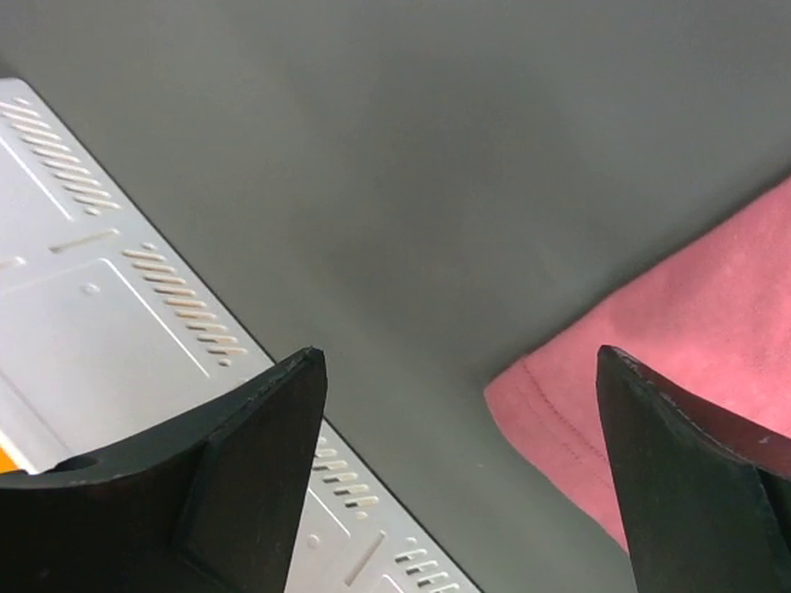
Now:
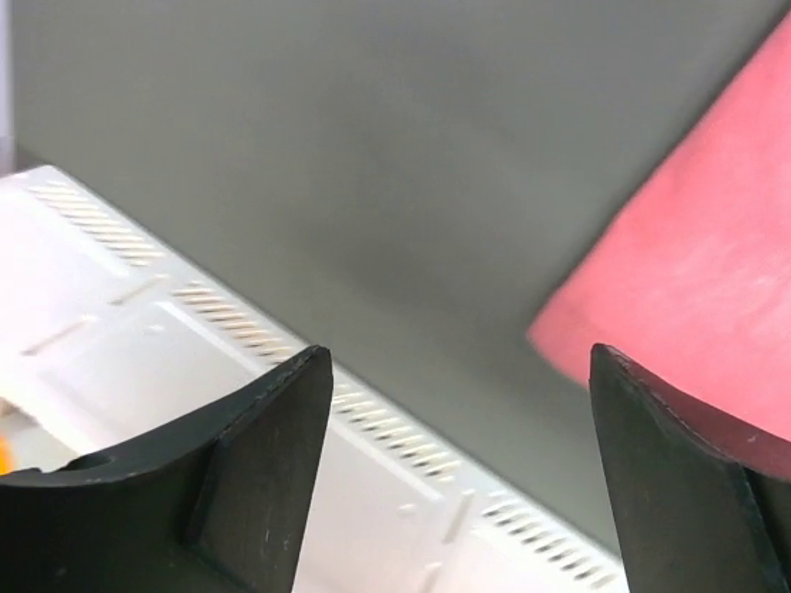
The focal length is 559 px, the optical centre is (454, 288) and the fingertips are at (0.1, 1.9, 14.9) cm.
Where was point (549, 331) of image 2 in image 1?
[508, 396]
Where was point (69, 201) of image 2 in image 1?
[33, 126]
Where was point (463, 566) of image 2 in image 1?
out of view
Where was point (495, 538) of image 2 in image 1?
[398, 587]
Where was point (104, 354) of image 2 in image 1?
[24, 306]
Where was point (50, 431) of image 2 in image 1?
out of view
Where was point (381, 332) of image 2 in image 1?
[331, 349]
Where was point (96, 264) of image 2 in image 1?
[47, 201]
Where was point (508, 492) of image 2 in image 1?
[421, 540]
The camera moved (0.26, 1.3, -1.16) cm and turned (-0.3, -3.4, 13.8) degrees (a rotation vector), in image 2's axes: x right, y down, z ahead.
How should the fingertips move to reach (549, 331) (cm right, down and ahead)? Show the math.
Same point in image 1: (508, 396)
Lens distortion: small
Corrected for the turn = (508, 396) rotated by (0.3, 3.4, -13.8) degrees = (565, 374)
Shift in y = 374 - 331 = 43 px
Pixels from centre = 374 - 288 = 86 px
Depth = (focal length · move down - pixels from centre · move ahead) / shift = (559 · 1.3 - 86 · (-1.16)) / 43 = (726.7 - (-99.76)) / 43 = 826.46 / 43 = 19.2 cm
Right of the camera = (x - centre x) · depth / focal length = (549 - 454) · 19.2 / 559 = 3.3 cm
Down from the camera = (y - centre y) · depth / focal length = (331 - 288) · 19.2 / 559 = 1.5 cm
From the fingertips = (right, down, depth) - fingertips = (3.3, 1.5, 19.2) - (0.1, 1.9, 14.9) = (3.2, -0.4, 4.3) cm
Is that point where the fingertips would close? no
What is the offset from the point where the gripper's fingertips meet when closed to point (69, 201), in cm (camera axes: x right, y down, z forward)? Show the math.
Same point in image 1: (33, 126)
Lens distortion: small
Corrected for the turn = (33, 126) rotated by (0.3, 3.4, -13.8) degrees = (57, 227)
Shift in y = 227 - 201 = 26 px
Pixels from centre = 227 - 288 = -61 px
Depth = (focal length · move down - pixels from centre · move ahead) / shift = (559 · 1.3 - (-61) · (-1.16)) / 26 = (726.7 - 70.76) / 26 = 655.94 / 26 = 25.2 cm
Right of the camera ≈ -17.7 cm
Down from the camera ≈ -4.0 cm
From the fingertips = (right, down, depth) - fingertips = (-17.7, -4.0, 25.2) - (0.1, 1.9, 14.9) = (-17.8, -5.9, 10.3) cm
Is that point where the fingertips would close? no
